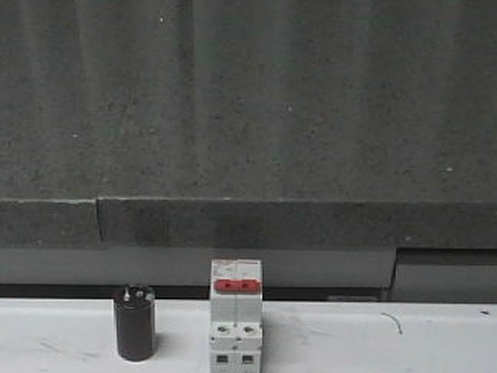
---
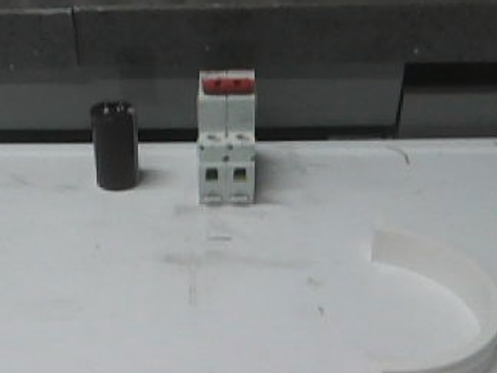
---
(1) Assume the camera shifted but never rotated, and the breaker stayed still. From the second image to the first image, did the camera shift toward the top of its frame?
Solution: yes
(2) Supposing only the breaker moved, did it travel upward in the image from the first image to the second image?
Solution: yes
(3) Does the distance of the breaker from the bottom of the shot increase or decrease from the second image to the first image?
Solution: decrease
